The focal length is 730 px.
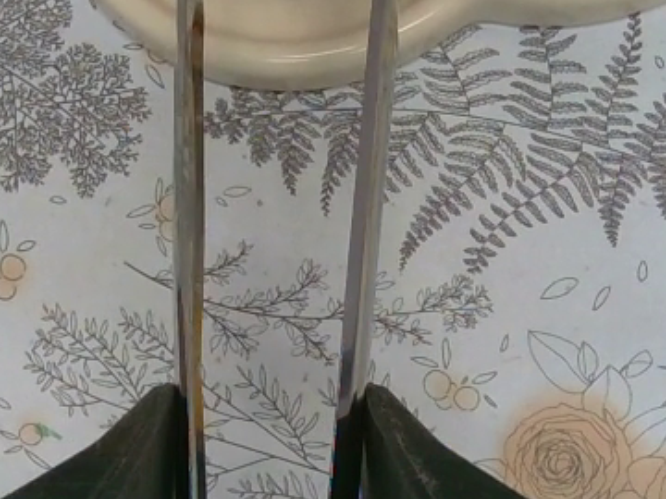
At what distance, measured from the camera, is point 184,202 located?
24.2cm

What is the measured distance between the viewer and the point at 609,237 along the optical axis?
23.9cm

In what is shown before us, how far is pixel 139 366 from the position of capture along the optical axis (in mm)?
242

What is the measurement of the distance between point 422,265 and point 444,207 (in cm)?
2.0

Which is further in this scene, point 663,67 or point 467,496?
point 663,67

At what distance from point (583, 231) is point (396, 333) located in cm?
6.8

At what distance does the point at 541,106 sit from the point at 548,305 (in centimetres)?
6.4

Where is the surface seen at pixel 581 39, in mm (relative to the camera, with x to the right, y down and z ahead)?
(78, -66, 242)

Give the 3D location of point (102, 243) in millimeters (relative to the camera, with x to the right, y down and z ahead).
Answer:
(-79, -2, 244)

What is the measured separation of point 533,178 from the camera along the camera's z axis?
24.1 cm

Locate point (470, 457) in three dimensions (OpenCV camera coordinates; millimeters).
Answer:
(45, 68, 237)

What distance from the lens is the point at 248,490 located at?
238 mm

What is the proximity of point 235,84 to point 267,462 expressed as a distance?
126mm

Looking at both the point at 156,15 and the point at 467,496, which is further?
the point at 156,15

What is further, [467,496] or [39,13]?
[39,13]

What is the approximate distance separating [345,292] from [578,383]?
8.0 centimetres

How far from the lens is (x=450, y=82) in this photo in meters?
0.243

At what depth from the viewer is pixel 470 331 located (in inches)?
9.40

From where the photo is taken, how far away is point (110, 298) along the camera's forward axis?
0.243m

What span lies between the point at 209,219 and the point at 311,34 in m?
0.067

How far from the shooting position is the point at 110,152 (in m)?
0.246
